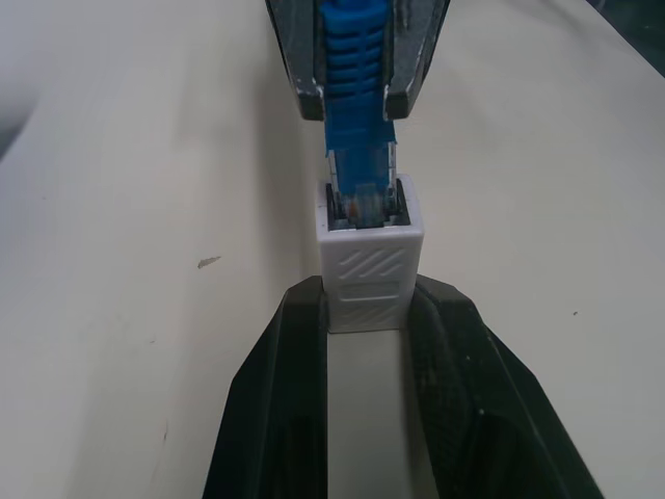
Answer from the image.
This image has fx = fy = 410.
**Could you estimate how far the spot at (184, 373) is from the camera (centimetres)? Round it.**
10

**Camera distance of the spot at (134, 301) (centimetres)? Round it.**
11

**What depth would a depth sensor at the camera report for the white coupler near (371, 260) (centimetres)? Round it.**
8

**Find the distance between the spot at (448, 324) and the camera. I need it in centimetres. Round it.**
7

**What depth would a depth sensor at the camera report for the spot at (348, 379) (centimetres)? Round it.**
9

